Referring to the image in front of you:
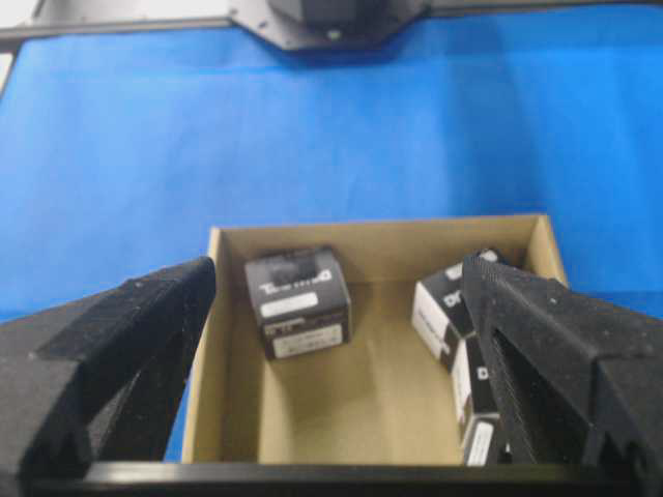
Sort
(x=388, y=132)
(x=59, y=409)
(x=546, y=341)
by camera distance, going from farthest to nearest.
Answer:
1. (x=388, y=132)
2. (x=546, y=341)
3. (x=59, y=409)

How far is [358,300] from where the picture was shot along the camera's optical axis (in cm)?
48.0

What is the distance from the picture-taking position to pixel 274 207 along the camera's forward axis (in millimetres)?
536

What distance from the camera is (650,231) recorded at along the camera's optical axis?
504mm

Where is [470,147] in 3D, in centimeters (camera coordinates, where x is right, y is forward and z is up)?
(12.0, 56.5, 9.3)

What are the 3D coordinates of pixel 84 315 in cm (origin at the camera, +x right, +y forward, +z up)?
(-3.8, 10.6, -0.9)

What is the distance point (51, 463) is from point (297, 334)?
35.1cm

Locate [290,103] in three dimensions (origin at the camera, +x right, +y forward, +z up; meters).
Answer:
(-0.033, 0.608, 0.140)

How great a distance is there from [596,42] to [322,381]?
43.2 centimetres

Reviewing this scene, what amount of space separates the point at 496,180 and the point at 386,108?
123 mm

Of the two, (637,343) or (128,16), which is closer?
(637,343)

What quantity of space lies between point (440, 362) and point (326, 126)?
245 mm

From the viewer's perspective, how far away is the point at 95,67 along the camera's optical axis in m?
0.65

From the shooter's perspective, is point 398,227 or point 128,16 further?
point 128,16

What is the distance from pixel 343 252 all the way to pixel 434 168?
138 millimetres

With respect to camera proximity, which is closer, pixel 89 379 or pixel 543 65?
pixel 89 379

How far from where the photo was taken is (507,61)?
0.63 metres

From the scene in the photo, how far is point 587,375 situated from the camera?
0.10 meters

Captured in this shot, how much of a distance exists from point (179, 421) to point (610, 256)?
326 millimetres

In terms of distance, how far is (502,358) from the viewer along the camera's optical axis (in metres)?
0.14

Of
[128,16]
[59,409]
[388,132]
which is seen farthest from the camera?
[128,16]

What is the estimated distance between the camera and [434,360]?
0.45 metres

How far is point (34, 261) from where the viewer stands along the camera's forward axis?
515 millimetres
